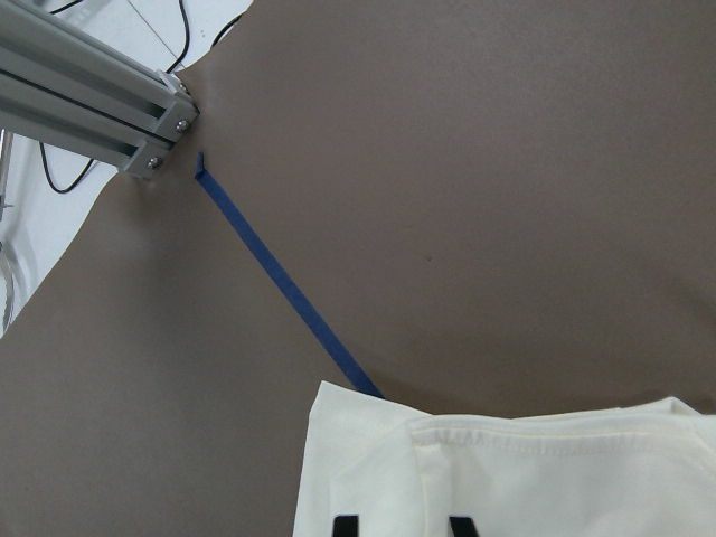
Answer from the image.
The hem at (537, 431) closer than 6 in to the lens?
Nope

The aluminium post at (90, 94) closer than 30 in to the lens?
Yep

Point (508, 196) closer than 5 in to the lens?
Nope

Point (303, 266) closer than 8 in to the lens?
Nope

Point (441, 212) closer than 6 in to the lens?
Nope

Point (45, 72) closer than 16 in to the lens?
Yep

